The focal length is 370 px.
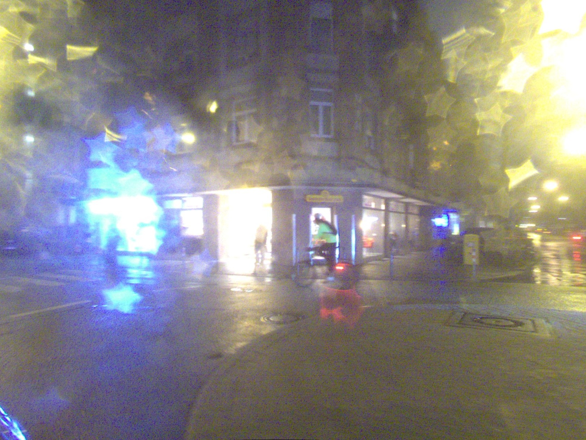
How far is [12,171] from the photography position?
27395mm

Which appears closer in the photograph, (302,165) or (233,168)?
(302,165)

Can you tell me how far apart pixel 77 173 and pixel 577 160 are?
4188cm

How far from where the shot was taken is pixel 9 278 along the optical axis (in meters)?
11.8

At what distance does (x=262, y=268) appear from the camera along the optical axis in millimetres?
13988

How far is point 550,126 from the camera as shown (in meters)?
18.2

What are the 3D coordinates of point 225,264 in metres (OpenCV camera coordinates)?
(-2.75, 1.75, 14.64)

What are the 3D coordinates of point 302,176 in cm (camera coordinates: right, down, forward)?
(38, -170, 1457)

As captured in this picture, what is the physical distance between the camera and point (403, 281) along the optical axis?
10751 mm

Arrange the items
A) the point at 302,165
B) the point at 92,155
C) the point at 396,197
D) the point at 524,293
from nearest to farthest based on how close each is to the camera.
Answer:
the point at 524,293 < the point at 302,165 < the point at 396,197 < the point at 92,155

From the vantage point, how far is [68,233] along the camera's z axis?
23.5m

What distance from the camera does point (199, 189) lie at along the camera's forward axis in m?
15.4

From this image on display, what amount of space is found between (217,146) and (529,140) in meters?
13.7

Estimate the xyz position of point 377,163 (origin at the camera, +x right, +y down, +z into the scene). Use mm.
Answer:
(4093, -2662, 17926)

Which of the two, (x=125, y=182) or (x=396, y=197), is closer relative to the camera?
(x=396, y=197)

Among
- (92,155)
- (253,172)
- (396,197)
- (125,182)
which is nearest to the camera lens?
(253,172)

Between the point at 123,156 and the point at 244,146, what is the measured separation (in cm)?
884

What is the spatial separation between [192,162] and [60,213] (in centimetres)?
1337

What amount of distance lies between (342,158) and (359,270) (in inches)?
266

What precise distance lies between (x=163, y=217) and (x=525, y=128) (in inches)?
702

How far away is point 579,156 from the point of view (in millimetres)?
33470

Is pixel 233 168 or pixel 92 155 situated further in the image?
pixel 92 155

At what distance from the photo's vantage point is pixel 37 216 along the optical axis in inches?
1006
